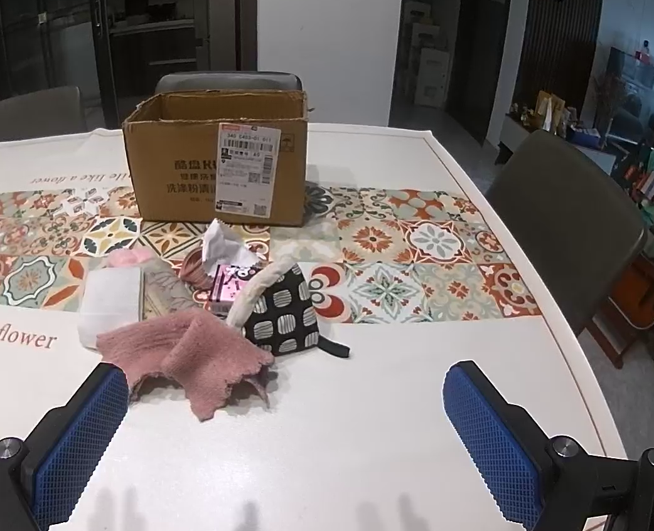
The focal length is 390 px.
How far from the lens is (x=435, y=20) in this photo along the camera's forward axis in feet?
10.652

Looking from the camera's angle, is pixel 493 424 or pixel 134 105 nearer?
pixel 493 424

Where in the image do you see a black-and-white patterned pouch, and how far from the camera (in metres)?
(282,313), 0.345 metres

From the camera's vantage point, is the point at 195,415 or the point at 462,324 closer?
the point at 195,415

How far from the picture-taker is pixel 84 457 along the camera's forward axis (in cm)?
7.1

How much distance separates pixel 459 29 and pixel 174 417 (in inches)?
150.99

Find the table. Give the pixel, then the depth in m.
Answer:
(374, 415), 0.321 m

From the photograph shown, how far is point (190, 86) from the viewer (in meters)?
0.815

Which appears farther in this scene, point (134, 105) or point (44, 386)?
point (134, 105)

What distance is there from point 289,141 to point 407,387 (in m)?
0.300

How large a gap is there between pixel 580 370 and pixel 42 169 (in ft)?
3.178

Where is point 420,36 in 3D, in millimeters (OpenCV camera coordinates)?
(981, -2239, 3279)

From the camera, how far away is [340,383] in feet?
1.127

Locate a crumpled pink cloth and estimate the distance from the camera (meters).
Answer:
(191, 353), 0.303 meters

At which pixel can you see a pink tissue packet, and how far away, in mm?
(230, 288), 385 mm

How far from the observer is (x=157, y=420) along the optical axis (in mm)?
291

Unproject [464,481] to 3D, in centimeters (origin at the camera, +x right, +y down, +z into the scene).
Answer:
(11.9, 18.0, 27.4)

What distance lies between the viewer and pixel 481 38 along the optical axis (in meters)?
2.657

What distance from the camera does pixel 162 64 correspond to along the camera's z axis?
9.885ft

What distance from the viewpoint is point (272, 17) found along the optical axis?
1327mm

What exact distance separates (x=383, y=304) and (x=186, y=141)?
0.301 metres

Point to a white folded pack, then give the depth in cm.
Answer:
(109, 303), 33.0 cm

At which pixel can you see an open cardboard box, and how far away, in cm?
[216, 158], 44.6 cm
